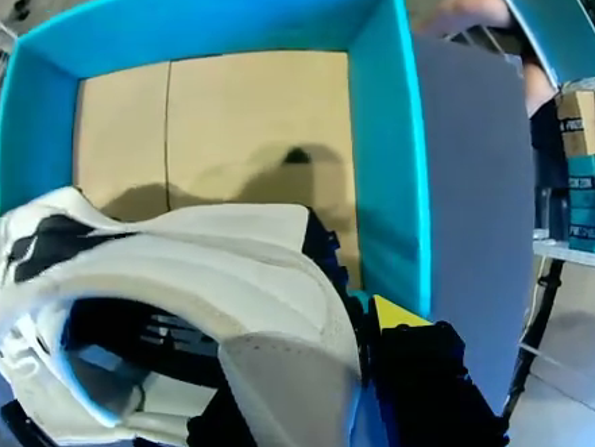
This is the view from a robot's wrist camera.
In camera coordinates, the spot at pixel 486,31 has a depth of 99.2 cm.
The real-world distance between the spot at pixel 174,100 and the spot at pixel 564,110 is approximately 136.9 cm.
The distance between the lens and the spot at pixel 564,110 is 72.3 cm.
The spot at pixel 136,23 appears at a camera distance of 18.0 cm.
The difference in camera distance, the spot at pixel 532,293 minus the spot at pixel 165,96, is 104.7 cm.
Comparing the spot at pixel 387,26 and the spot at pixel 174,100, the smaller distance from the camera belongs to the spot at pixel 387,26.
